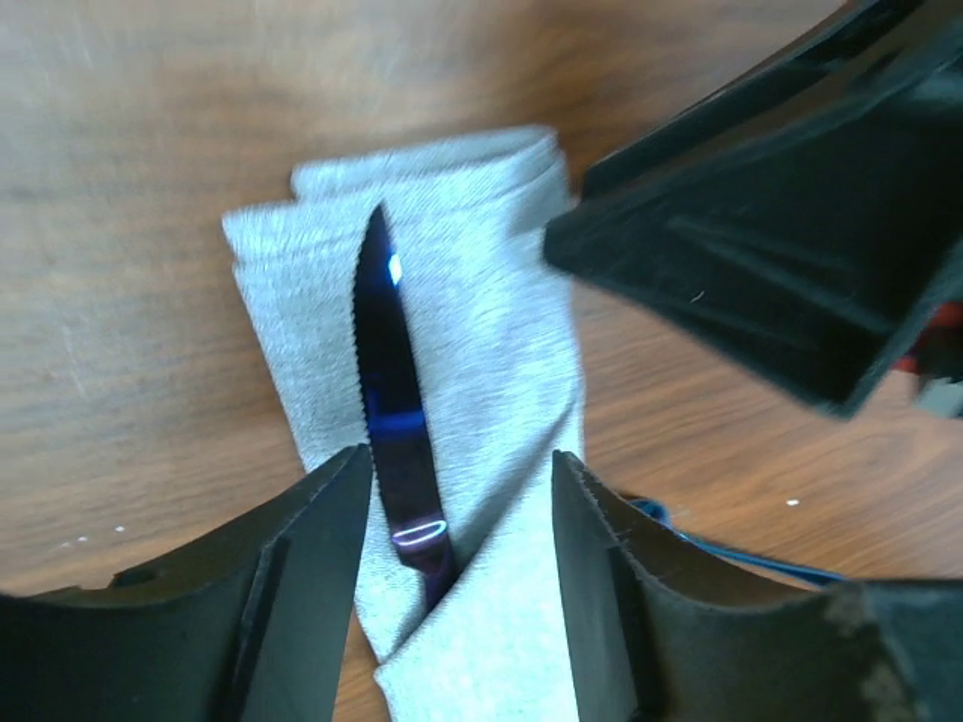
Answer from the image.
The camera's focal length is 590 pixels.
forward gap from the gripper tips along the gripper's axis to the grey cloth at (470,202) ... 0.056 meters
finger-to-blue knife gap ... 0.035 meters
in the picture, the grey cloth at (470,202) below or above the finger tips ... above
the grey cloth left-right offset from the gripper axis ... right 0.003 meters
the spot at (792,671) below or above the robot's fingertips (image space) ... below
